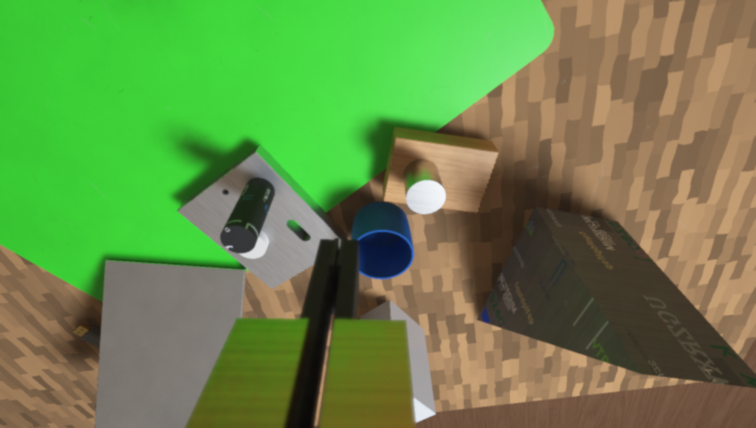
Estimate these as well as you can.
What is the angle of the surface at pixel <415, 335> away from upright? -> ~0°.
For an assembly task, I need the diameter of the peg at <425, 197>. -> ~2.4cm.
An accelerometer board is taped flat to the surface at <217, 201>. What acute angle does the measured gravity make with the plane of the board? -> ~90°.
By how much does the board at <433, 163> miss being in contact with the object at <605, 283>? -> ~5.1cm.
